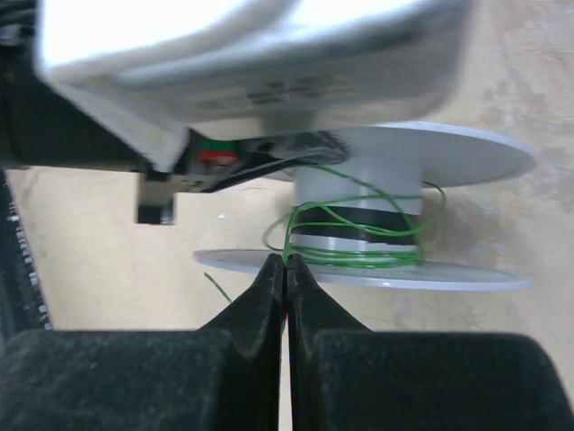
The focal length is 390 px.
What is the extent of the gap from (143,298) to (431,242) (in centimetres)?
28.7

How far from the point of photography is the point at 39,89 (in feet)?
0.305

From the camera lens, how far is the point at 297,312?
89 mm

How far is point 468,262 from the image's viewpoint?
0.325 meters

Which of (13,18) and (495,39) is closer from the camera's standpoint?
(13,18)

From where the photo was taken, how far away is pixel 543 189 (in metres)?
0.314

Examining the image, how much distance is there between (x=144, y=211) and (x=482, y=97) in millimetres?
300

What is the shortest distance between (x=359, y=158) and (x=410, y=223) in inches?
1.86

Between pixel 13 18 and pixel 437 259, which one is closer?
pixel 13 18

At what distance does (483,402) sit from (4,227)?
1.765 feet

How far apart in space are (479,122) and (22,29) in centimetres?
33.0

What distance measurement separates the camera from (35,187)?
442 millimetres

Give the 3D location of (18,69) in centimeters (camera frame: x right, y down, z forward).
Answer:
(-6.2, -3.4, 9.1)

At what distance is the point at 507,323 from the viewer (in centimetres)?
31.5

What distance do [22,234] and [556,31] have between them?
565mm

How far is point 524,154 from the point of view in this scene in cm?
18.1

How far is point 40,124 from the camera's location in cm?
9.7

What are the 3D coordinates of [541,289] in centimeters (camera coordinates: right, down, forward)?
(20.5, 6.0, 31.0)

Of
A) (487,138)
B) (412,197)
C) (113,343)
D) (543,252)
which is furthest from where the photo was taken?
(543,252)

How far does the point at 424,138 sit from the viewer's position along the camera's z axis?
170mm

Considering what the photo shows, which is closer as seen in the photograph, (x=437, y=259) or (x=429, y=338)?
(x=429, y=338)

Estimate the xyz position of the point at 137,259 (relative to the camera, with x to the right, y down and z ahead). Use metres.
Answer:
(-0.155, 0.046, 0.404)

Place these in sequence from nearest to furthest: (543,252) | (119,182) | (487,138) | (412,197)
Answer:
(487,138), (412,197), (543,252), (119,182)
